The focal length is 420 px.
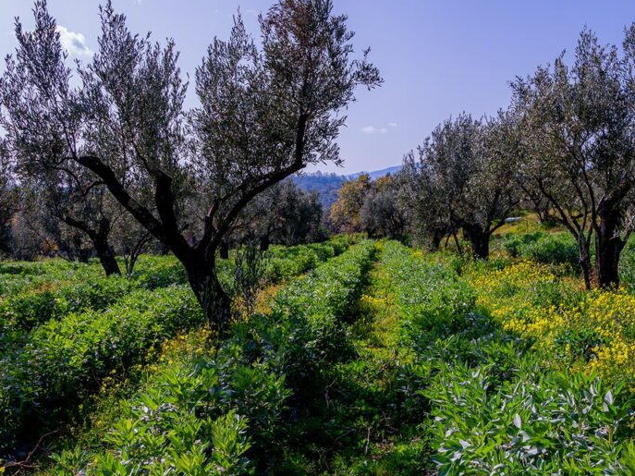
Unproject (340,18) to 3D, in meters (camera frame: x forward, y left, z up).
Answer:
(10.44, -0.62, 5.43)

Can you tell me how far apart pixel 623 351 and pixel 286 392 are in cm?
582

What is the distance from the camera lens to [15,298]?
17.1 meters

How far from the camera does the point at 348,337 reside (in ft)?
37.1

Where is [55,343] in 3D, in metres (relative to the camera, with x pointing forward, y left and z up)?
(9.40, 5.21, -2.14)

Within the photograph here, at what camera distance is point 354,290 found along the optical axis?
16.1m

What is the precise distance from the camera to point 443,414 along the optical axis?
15.8 feet

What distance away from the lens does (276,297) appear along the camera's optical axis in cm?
1324

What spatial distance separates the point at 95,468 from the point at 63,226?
28.8 metres

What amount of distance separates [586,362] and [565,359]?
73 centimetres

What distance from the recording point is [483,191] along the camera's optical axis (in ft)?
74.4

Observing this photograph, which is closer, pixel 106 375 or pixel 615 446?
pixel 615 446

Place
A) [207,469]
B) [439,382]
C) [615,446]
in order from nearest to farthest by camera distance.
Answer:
1. [615,446]
2. [207,469]
3. [439,382]

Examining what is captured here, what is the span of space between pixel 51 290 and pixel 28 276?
30.8 feet

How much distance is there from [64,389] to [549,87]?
16264 mm

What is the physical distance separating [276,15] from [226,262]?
708 inches

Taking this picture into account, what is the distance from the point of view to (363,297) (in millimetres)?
16881

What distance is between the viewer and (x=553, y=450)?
11.6ft

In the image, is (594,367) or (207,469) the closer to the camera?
(207,469)

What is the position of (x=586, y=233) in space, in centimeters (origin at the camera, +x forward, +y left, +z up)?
(3216, -2204, 37)

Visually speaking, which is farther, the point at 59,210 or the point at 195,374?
the point at 59,210

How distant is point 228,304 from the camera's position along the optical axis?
11948 millimetres

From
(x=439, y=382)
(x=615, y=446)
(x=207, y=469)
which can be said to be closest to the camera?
(x=615, y=446)
